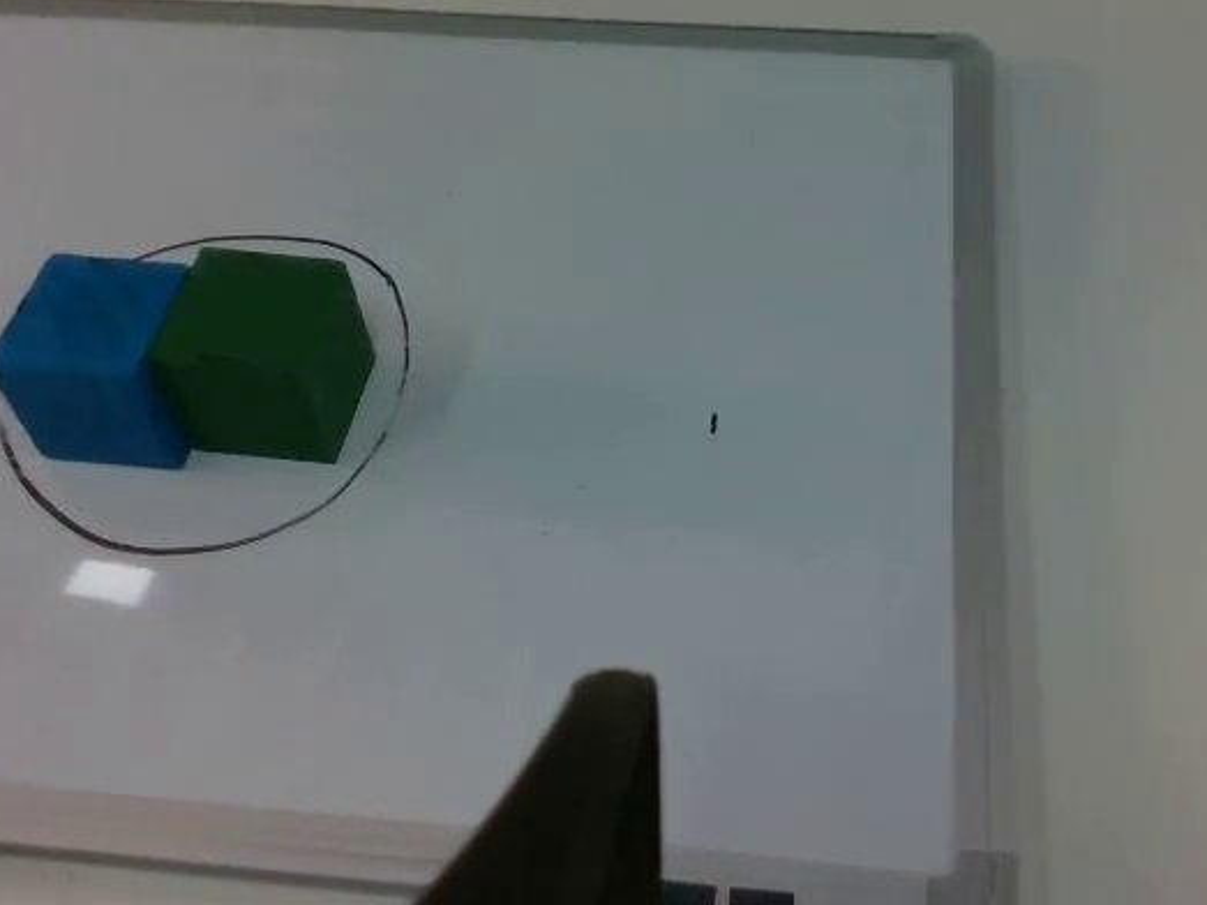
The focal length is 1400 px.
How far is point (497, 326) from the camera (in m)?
0.516
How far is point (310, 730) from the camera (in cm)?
41.3
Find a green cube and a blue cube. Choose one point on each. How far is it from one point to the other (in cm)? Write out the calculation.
Green cube: at (261, 352), depth ≈ 44.1 cm
Blue cube: at (65, 363), depth ≈ 43.9 cm
Offset in the image plane ≈ 6.0 cm
Depth offset = 44.1 - 43.9 = 0.2 cm
Total distance = √(offset in the image plane² + depth offset²) = √(6.0² + 0.2²) = 6.0 cm
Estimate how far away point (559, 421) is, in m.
0.486
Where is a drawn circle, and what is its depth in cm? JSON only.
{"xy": [393, 372], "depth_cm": 50.1}
